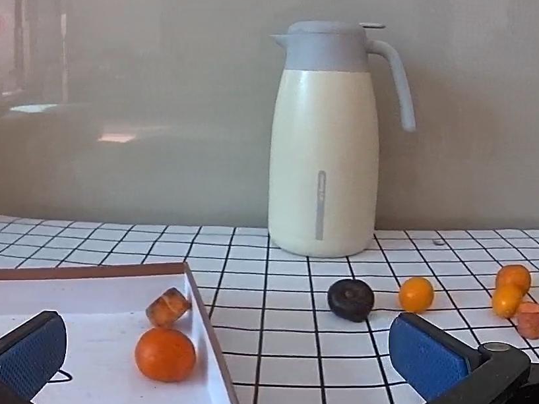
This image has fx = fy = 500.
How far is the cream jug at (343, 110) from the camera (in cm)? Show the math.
Physical span ≈ 26.7 cm
Opposite edges: (339, 256), (346, 23)
Span in pixels = √((346 - 339)² + (256 - 23)²) = 233 px
Distance = focal length · physical span / span in pixels = 500 · 26.7 / 233 = 57.3 cm
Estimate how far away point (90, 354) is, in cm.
36.2
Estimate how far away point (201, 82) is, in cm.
67.0
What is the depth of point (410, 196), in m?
0.672
